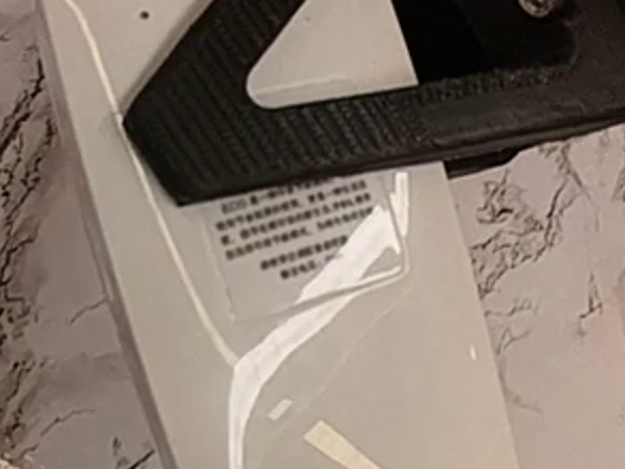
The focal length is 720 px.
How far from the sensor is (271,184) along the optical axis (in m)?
0.10

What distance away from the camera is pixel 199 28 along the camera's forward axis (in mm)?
92

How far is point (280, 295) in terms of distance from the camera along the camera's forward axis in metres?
0.10

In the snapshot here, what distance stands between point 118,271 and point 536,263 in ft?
0.85

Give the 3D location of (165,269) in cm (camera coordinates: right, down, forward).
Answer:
(-1.9, 0.4, 9.2)

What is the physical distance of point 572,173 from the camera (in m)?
0.35

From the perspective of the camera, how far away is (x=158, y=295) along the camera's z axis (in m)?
0.09

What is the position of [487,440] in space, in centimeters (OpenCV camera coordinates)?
(2.8, 3.2, 11.0)

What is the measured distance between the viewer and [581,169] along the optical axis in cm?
35.2

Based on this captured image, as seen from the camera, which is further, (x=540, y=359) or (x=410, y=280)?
(x=540, y=359)

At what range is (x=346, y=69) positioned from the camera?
10.6 cm

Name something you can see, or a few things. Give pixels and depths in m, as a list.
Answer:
- remote control (299, 331): 0.099 m

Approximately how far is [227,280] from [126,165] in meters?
0.02

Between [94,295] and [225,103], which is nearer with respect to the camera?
[225,103]

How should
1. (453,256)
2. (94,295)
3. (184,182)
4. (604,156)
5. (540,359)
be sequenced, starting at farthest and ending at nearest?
(604,156)
(540,359)
(94,295)
(453,256)
(184,182)

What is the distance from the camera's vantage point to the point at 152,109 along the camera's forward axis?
90 millimetres

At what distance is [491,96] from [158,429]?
2.56 inches
